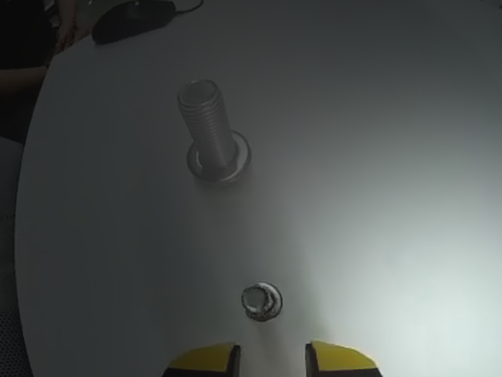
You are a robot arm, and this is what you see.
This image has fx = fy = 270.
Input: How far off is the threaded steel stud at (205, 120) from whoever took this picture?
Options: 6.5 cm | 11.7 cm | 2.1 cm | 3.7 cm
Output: 11.7 cm
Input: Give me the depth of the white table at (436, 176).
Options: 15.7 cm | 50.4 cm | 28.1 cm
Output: 15.7 cm
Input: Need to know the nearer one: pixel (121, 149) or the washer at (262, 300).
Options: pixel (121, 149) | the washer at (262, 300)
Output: the washer at (262, 300)
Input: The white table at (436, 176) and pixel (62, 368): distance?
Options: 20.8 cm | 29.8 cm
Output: 29.8 cm
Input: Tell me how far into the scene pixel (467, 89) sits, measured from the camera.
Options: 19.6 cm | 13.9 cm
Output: 19.6 cm
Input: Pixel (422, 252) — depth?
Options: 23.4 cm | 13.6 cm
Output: 13.6 cm
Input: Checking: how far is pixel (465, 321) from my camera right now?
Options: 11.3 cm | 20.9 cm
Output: 11.3 cm
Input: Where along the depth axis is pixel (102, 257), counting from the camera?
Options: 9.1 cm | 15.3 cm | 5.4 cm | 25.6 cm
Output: 15.3 cm
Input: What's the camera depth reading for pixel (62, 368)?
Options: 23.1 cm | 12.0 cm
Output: 12.0 cm
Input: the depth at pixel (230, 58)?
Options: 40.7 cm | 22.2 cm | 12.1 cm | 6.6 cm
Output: 22.2 cm
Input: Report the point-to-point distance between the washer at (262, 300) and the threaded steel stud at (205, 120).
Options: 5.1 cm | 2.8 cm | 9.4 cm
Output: 9.4 cm
